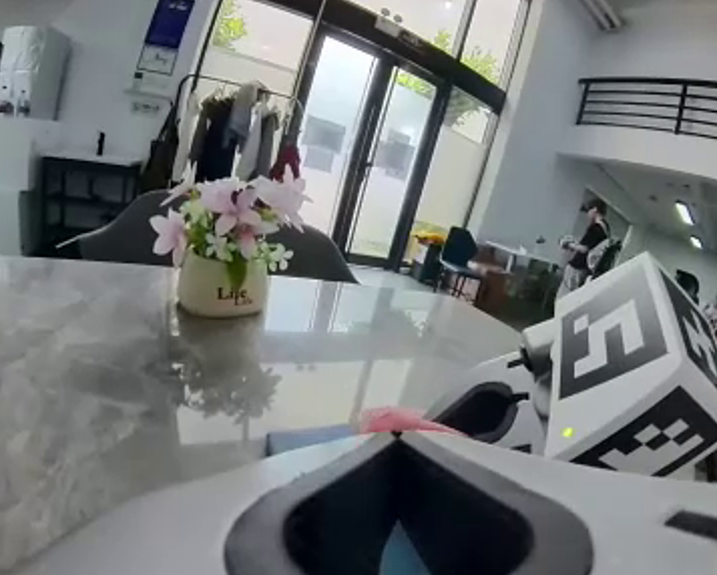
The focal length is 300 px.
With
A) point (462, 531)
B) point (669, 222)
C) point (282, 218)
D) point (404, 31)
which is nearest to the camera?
point (462, 531)

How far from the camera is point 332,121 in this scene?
114.25 inches

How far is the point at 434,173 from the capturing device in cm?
348.5

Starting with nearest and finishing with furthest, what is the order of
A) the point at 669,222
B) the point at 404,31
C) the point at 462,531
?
1. the point at 462,531
2. the point at 404,31
3. the point at 669,222

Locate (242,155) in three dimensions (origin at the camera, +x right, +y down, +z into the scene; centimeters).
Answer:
(-94.0, -104.0, 225.6)

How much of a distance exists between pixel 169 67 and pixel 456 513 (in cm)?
307.2

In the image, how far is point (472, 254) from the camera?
3.118 metres

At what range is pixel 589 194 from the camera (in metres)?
4.191

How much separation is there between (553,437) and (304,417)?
21.5cm

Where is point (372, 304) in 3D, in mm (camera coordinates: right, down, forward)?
(26, 33, 574)

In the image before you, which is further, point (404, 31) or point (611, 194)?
point (611, 194)

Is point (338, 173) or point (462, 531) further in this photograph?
point (338, 173)

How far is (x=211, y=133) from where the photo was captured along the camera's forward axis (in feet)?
7.049

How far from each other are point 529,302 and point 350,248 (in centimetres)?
247.5

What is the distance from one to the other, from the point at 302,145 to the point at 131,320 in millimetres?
2963

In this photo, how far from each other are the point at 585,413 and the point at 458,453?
0.180ft

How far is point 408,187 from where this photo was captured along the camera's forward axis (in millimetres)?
3451

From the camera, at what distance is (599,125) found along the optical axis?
3096 mm

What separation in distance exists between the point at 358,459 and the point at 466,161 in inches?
162.06

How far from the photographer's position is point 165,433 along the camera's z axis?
20.5 cm

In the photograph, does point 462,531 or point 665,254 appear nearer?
point 462,531

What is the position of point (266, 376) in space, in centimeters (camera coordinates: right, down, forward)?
(-9.6, 9.2, 30.4)

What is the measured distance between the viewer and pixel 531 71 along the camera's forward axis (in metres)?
3.022
